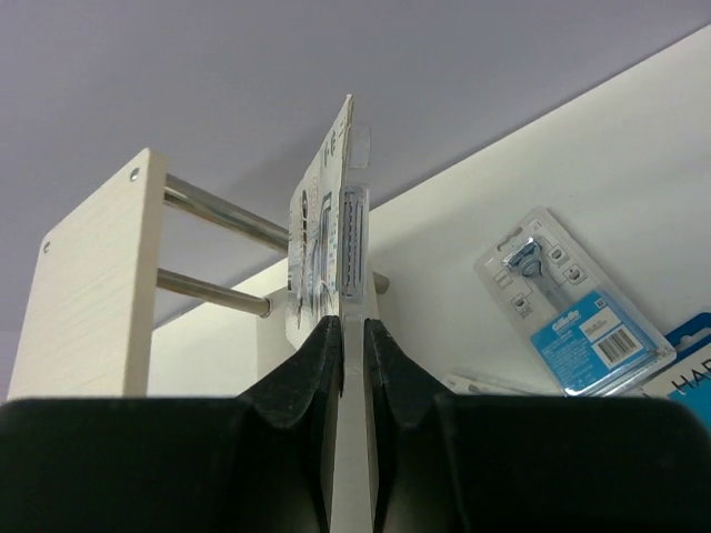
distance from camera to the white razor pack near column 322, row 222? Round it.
It's 17 cm away.
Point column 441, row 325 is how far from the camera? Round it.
Looks like 52 cm.
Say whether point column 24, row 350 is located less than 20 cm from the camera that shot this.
no
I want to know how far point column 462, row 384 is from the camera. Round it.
Somewhere near 47 cm.
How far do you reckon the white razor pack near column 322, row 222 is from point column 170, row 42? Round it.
Roughly 30 cm.
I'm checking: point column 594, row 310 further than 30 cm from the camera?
yes
